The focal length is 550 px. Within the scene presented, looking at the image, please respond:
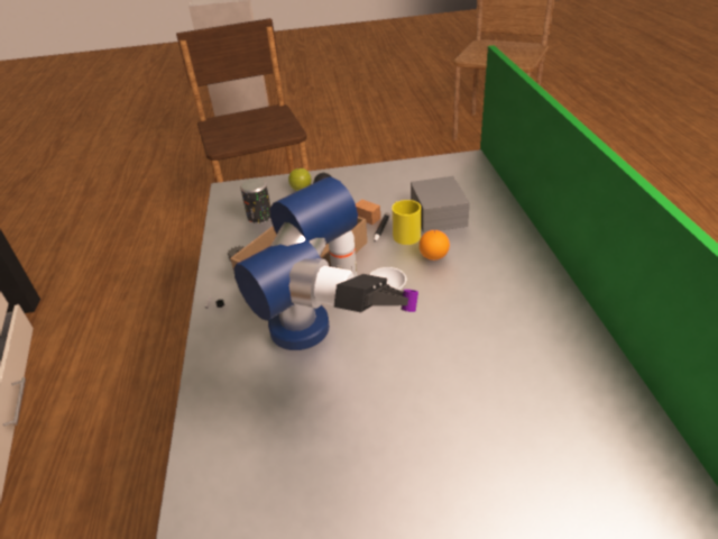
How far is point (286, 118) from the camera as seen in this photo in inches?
99.65

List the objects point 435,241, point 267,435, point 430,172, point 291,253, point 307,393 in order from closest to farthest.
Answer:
point 291,253 → point 267,435 → point 307,393 → point 435,241 → point 430,172

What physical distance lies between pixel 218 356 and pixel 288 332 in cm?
16.2

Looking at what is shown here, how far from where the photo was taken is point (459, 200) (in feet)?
4.811

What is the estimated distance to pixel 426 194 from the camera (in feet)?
4.921

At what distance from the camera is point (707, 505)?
862 millimetres

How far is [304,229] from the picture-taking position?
87.1 cm

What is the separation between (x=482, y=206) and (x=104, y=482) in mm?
1387

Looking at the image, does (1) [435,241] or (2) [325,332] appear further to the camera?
(1) [435,241]

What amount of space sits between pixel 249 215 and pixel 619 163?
0.966 metres

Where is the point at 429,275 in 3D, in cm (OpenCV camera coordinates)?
(17.3, 1.5, 135.0)

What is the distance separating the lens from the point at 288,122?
2.489m

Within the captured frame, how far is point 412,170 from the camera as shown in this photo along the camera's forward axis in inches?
69.83

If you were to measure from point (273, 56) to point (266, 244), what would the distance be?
4.659 feet

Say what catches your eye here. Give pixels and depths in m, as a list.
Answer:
- can [256, 200]: 1.534 m
- box [441, 203]: 1.459 m
- mug [406, 224]: 1.415 m

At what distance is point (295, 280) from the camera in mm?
841

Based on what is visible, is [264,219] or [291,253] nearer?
[291,253]

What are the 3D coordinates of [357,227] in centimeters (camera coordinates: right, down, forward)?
(-0.4, -10.8, 140.5)
